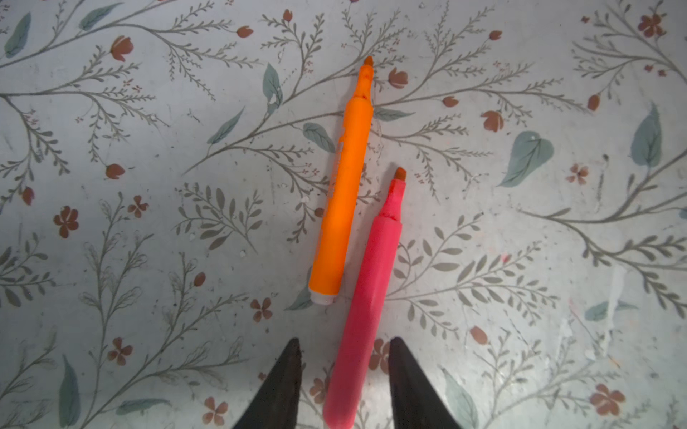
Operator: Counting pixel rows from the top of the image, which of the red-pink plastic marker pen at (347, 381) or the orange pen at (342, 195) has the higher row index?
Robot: the red-pink plastic marker pen
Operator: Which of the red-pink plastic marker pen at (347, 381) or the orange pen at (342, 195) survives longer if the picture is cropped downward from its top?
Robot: the red-pink plastic marker pen
